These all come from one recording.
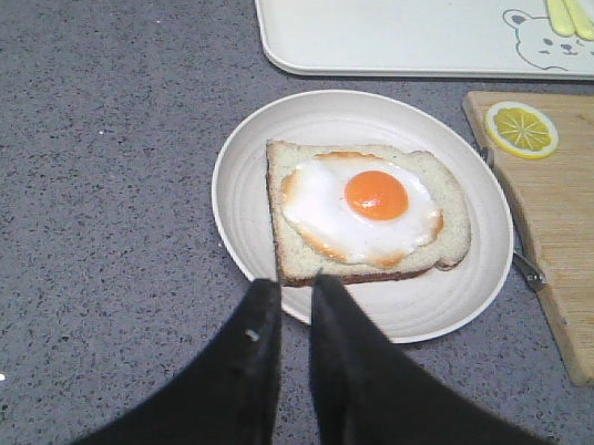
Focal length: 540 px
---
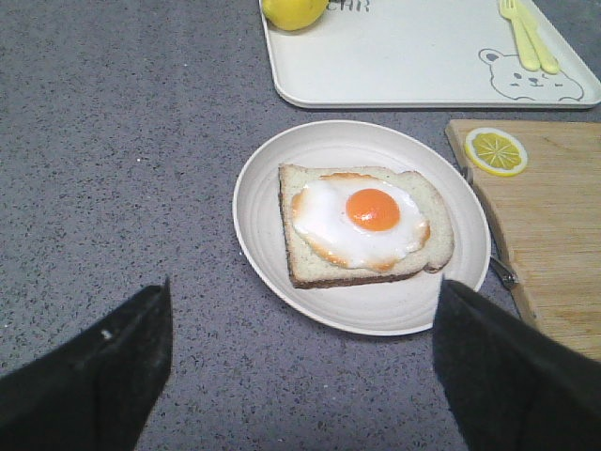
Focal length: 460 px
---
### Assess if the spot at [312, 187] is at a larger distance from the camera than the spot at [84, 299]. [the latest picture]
yep

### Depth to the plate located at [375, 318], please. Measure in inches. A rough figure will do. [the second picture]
13 inches

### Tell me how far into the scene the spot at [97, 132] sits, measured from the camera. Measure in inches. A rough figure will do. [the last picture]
16 inches

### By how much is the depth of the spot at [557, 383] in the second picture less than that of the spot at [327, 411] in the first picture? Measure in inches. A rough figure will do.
1 inch

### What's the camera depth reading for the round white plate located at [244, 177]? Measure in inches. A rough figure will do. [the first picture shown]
14 inches

